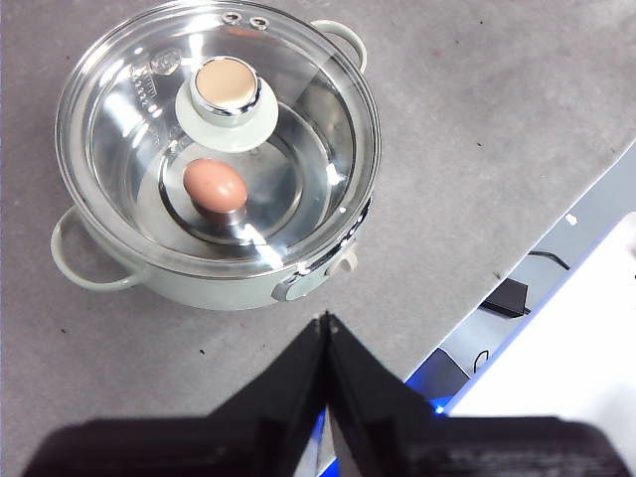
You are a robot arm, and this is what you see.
Between the grey table near [477, 149] and the pot near [214, 288], the greater distance from the camera belongs to the grey table.
Between point [570, 116] and the egg near [214, 185], the greater distance from the camera belongs to point [570, 116].
Between the knob near [227, 88] and the lid near [299, 119], the greater distance from the camera belongs to the lid.
Between point [397, 187] and point [42, 285], the greater distance from the camera belongs to point [397, 187].
Between point [85, 310] and point [503, 221], the greater distance from the camera belongs to point [503, 221].
The estimated depth of point [83, 303] from the camera is 42.8 centimeters.
Point [150, 234] sits 41.9 centimeters from the camera.
Between the pot near [214, 288] and the knob near [227, 88], the distance is 14.2 centimeters.
